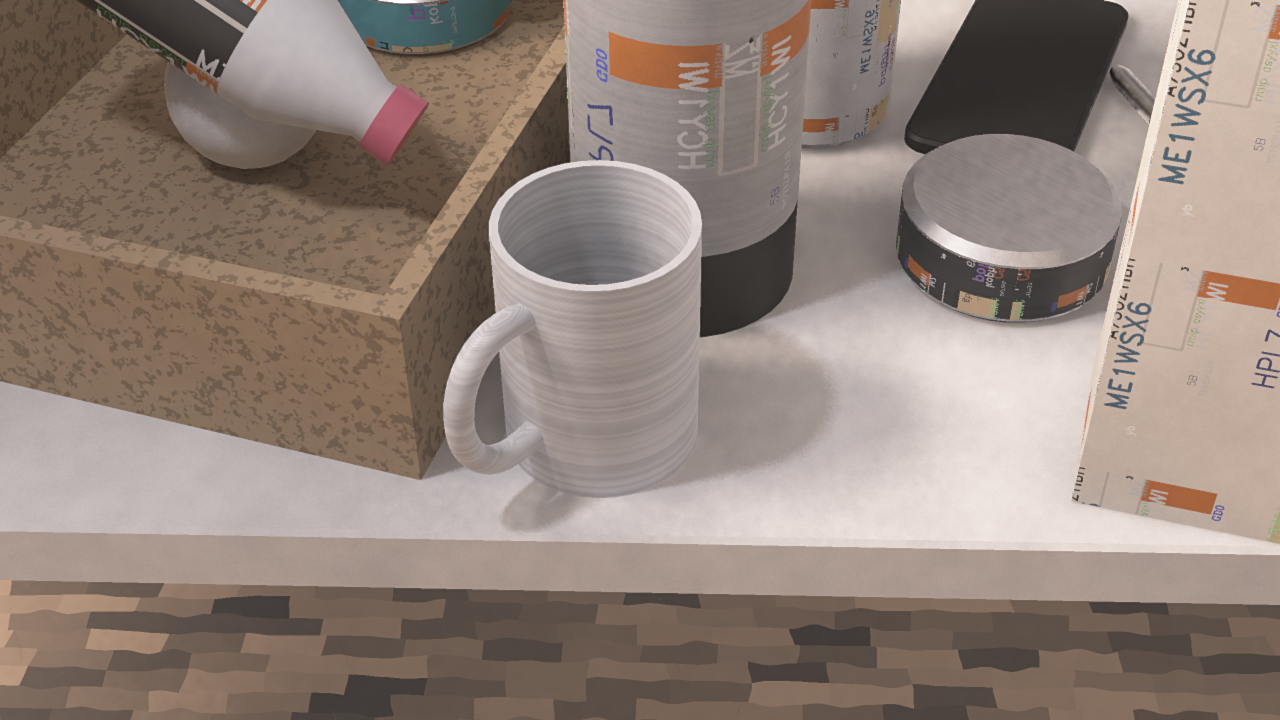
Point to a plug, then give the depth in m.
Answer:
(1133, 91), 0.767 m

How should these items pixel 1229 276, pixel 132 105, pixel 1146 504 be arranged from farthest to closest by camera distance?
pixel 132 105 → pixel 1146 504 → pixel 1229 276

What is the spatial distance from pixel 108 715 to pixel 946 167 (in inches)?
45.80

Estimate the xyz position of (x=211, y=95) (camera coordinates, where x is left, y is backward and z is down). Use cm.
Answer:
(17.3, -69.2, -10.7)

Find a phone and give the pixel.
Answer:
(1020, 72)

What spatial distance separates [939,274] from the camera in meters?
0.659

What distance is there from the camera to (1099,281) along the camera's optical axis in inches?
26.16

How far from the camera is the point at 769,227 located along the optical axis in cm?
63.8

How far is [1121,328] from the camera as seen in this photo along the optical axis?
0.538 meters

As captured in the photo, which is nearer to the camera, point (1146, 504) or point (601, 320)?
point (601, 320)

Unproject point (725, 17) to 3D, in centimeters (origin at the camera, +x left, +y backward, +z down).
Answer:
(-2.8, -56.5, -11.3)

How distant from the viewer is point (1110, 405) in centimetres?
56.0

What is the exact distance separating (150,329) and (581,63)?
177mm

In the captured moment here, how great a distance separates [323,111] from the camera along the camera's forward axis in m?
0.656

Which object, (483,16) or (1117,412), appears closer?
(1117,412)

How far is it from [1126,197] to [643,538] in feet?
0.914

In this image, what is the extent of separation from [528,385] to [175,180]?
0.242 meters

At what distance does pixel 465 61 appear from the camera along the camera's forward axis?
79.9 centimetres

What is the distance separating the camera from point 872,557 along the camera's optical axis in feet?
1.919
